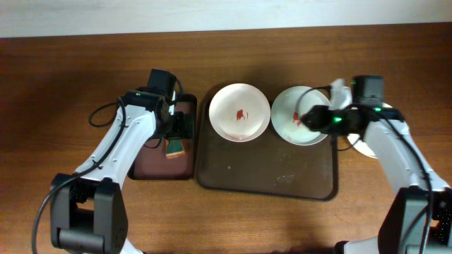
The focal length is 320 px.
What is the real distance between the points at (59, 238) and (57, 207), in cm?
4.9
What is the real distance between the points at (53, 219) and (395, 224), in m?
0.48
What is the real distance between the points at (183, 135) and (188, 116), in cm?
6.3
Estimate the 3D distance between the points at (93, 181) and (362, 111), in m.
0.50
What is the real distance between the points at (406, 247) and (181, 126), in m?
0.52
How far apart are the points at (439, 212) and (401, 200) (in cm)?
8.0
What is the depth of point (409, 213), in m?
0.43
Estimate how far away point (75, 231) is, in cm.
45.8
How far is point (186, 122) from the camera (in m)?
0.80
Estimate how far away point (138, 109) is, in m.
0.58
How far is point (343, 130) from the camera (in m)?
0.74
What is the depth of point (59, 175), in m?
0.45
